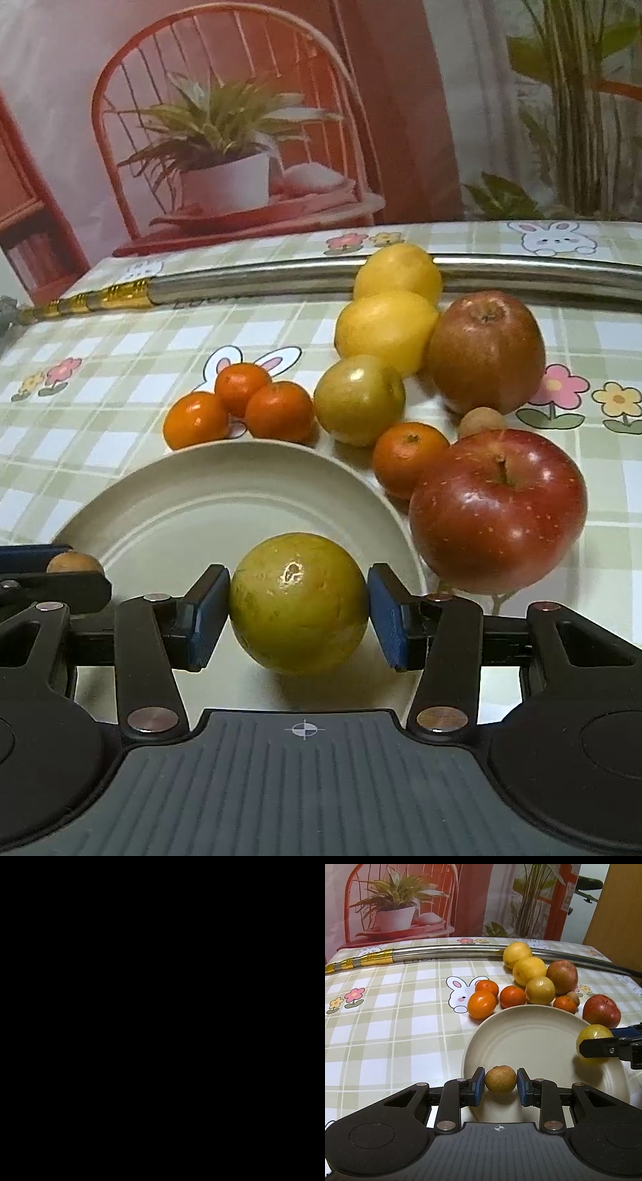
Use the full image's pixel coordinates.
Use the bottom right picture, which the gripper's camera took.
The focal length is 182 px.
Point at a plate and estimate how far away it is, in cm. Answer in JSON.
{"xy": [493, 1035], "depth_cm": 20.6}
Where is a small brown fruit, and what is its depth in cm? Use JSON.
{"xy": [500, 1079], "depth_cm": 13.6}
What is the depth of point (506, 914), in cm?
59.2
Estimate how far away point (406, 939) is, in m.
0.53
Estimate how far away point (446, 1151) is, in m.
0.05
